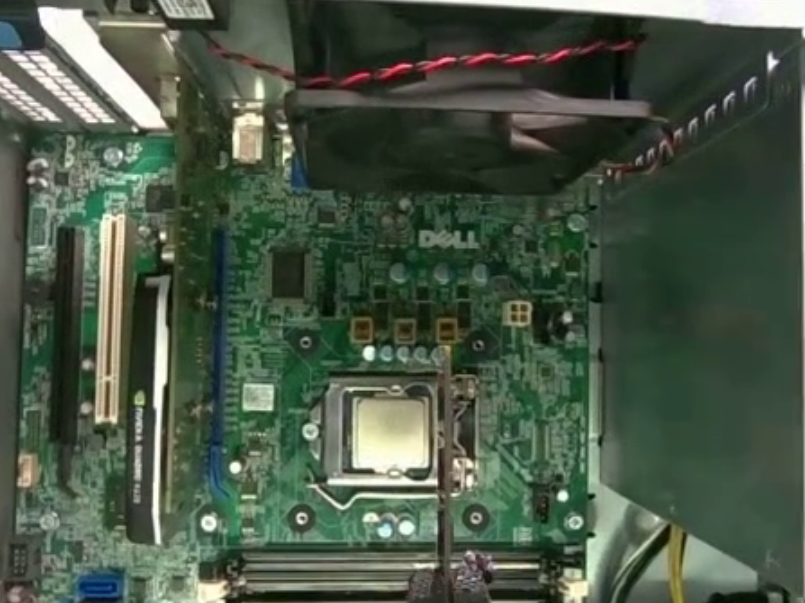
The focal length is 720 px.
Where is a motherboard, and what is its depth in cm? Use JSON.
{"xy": [254, 350], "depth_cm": 30.8}
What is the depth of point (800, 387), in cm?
17.8
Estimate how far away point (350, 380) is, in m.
0.30
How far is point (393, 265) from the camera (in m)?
0.30
